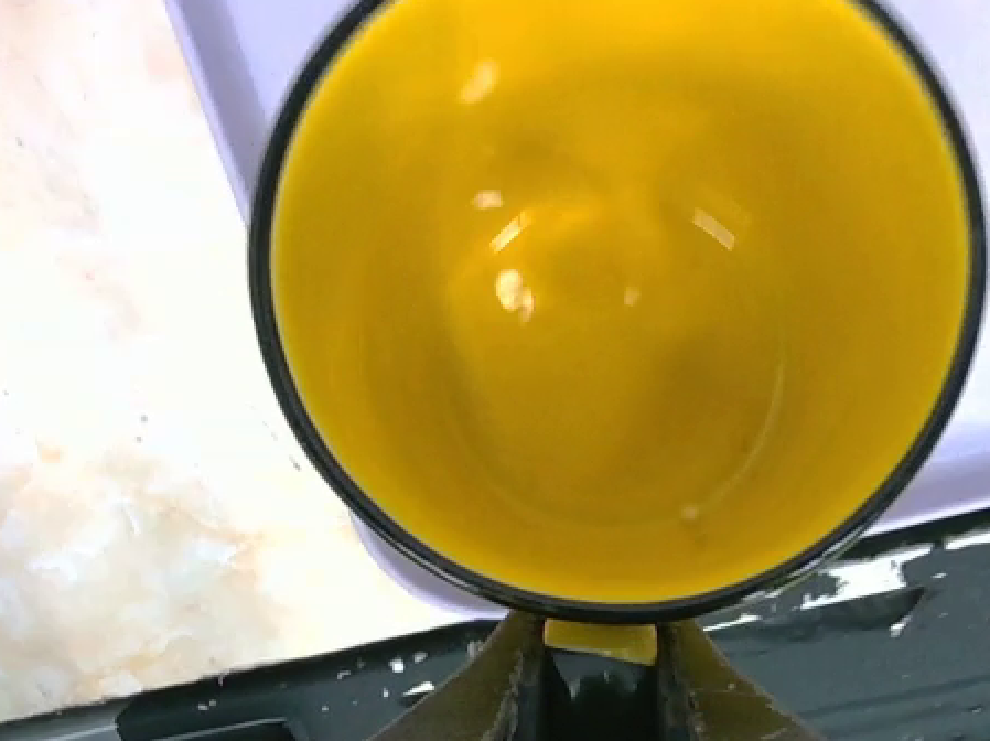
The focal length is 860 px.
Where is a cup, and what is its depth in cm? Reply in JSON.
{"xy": [620, 243], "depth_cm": 15.7}
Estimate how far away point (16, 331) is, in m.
0.206
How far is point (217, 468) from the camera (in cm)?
21.5
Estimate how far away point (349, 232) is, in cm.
11.8
